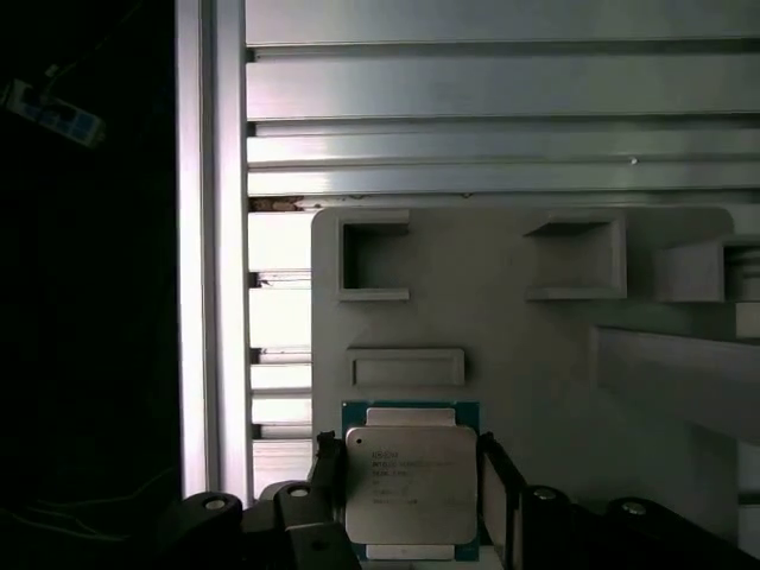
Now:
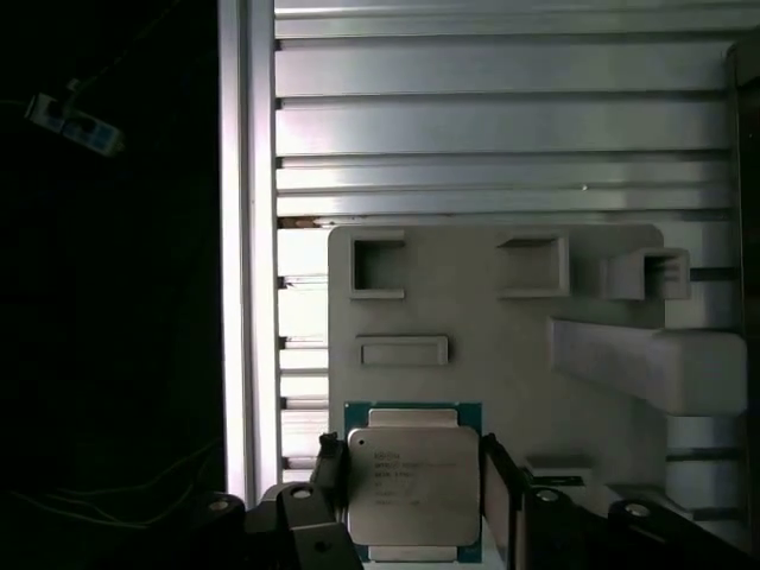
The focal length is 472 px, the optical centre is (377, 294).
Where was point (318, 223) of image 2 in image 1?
[301, 206]
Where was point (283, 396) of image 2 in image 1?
[255, 422]
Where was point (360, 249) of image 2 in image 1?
[351, 237]
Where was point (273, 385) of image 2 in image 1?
[243, 408]
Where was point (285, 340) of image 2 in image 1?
[259, 352]
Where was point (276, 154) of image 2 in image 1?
[246, 119]
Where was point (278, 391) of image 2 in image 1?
[249, 416]
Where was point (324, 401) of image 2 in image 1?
[306, 428]
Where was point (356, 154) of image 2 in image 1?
[348, 119]
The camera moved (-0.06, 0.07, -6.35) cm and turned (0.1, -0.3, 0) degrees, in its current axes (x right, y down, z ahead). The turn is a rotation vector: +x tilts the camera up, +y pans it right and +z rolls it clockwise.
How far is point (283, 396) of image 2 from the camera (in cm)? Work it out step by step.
Match in image 1: (255, 422)
Lens distortion: small
Without the rotation = (255, 422) rotated by (-0.1, 0.3, 0) degrees = (258, 423)
Shift in y = 423 − 396 = 27 px
Pixels from centre = 423 − 294 = 129 px
Depth = (focal length × move down − pixels from centre × move ahead) ÷ shift = (472 × 0.07 − 129 × (-6.35)) ÷ 27 = (33.04 − (-819.15)) ÷ 27 = 852.19 ÷ 27 = 31.6 cm
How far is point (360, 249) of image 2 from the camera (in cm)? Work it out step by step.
Match in image 1: (351, 237)
Lens distortion: small
Without the rotation = (351, 237) rotated by (-0.1, 0.3, 0) degrees = (353, 238)
Shift in y = 238 − 249 = -11 px
Pixels from centre = 238 − 294 = -56 px
Depth = (focal length × move down − pixels from centre × move ahead) ÷ shift = (472 × 0.07 − (-56) × (-6.35)) ÷ (-11) = (33.04 − 355.6) ÷ (-11) = -322.56 ÷ (-11) = 29.3 cm
